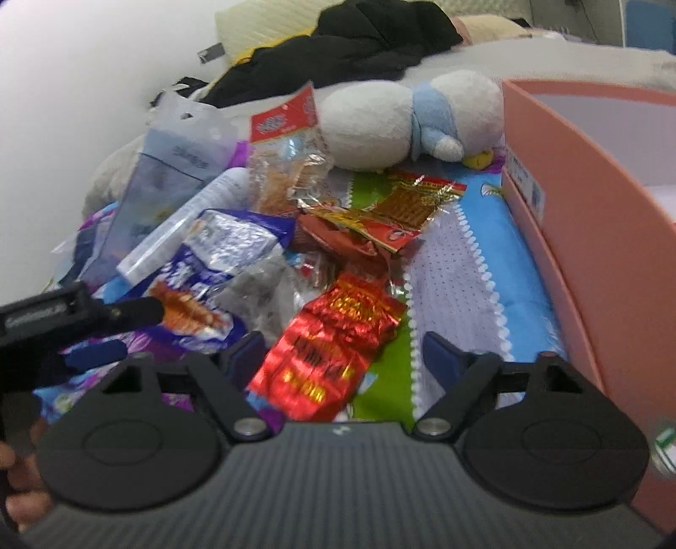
Estimate how far from the lens pixel (408, 188) is. Measure in m. Round it.
~0.32 meters
Depth of pixel (259, 46) from the viewer in m? Round it.
~1.41 meters
What's the front-to-back distance from pixel (381, 293) to pixel (347, 156), relative to the camera in m? Round it.
~0.11 meters
Which of these two is further from the camera: pixel (346, 172), pixel (317, 265)?
pixel (346, 172)
Please report the distance between the lens and pixel (490, 135). Measure in m. Round it.
~0.28 meters
If I drew a straight line from pixel (490, 135) to pixel (259, 46), how long would it be in m? Round it.
~1.66 meters
